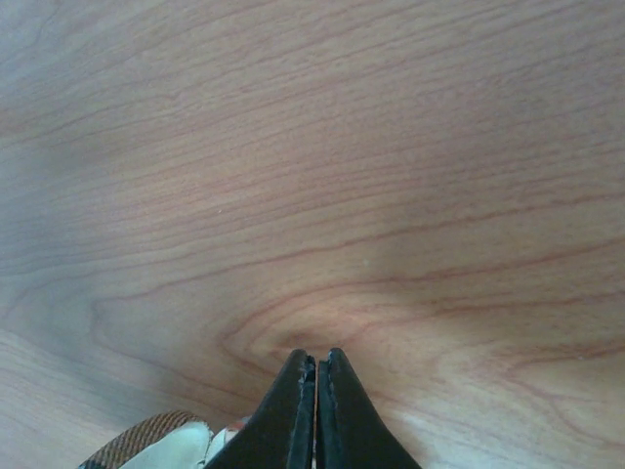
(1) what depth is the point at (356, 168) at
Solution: The camera is 11.8 centimeters from the point at (356, 168).
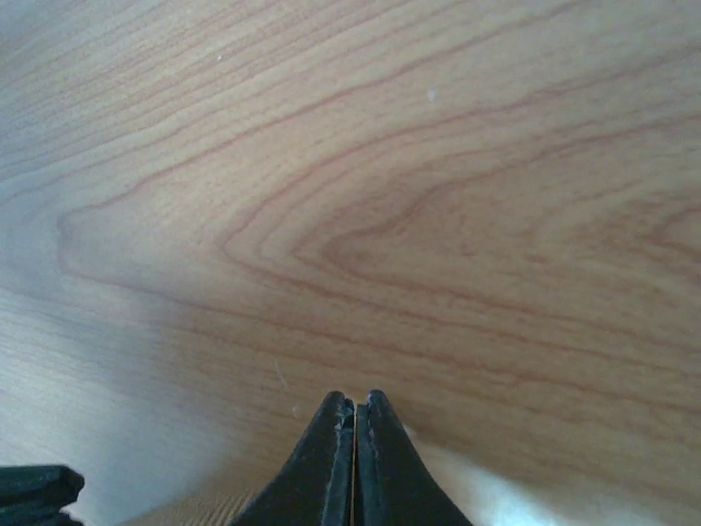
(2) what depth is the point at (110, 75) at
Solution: The camera is 14.0 centimeters from the point at (110, 75).
